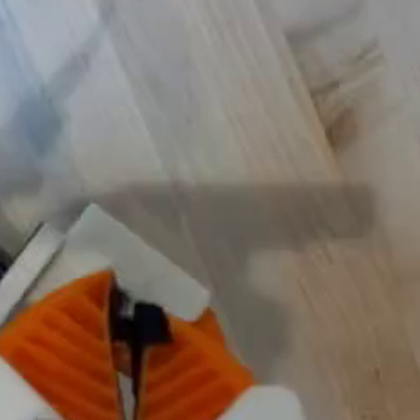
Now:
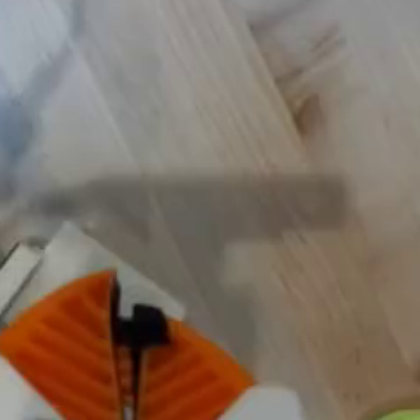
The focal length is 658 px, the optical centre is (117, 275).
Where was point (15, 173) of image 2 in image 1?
[42, 170]
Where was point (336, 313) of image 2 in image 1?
[357, 332]
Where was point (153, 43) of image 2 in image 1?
[188, 49]
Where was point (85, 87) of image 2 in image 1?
[117, 88]
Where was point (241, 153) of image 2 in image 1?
[270, 164]
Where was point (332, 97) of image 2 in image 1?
[367, 113]
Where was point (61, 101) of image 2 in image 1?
[93, 102]
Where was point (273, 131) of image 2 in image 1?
[305, 144]
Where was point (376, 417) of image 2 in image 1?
out of view
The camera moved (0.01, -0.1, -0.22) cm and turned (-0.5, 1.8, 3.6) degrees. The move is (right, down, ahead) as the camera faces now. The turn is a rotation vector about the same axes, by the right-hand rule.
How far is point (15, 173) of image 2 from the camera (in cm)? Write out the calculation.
In image 1: (42, 170)
Lens distortion: small
With the camera's turn undone = (42, 170) rotated by (0.5, -1.8, -3.6) degrees = (14, 169)
Shift in y = 169 − 173 = -4 px, too small to triangulate
Estimated depth ≈ 38.7 cm
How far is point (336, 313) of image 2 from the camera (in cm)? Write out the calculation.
In image 1: (357, 332)
Lens distortion: small
With the camera's turn undone = (357, 332) rotated by (0.5, -1.8, -3.6) degrees = (337, 311)
Shift in y = 311 − 313 = -2 px, too small to triangulate
Estimated depth ≈ 39.1 cm
